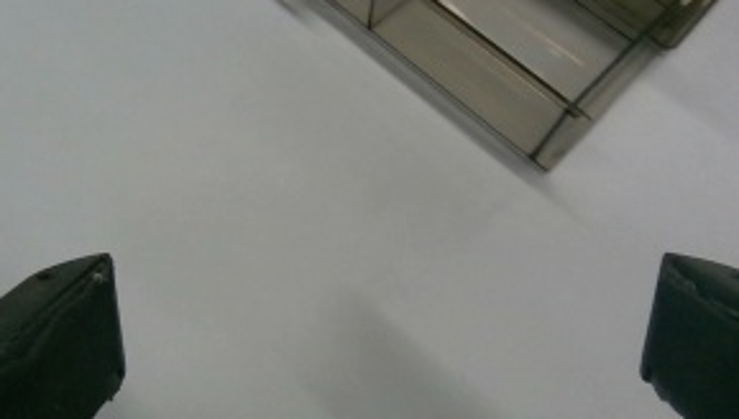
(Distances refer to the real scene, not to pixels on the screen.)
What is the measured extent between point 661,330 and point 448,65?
0.412 ft

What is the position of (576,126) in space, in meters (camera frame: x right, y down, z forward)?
(0.069, -0.028, 0.193)

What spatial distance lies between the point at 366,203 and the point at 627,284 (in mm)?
82

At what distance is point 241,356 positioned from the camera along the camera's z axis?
14.7cm

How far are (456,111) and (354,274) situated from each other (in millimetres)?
69

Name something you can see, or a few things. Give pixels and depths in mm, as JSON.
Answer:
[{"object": "box", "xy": [507, 24], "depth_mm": 210}]

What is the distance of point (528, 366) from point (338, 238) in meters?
0.065

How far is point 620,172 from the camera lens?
18.8cm

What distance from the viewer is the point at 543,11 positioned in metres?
0.215

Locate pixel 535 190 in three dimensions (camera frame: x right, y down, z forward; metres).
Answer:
(0.052, -0.006, 0.181)

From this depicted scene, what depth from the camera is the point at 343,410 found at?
144mm

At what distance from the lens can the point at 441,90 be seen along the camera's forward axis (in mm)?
193

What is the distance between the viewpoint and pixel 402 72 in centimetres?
19.5

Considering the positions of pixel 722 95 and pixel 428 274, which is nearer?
pixel 428 274

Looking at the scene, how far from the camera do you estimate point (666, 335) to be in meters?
0.086

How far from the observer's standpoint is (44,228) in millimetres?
155

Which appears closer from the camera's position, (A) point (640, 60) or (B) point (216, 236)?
(B) point (216, 236)

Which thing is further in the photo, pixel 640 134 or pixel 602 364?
pixel 640 134
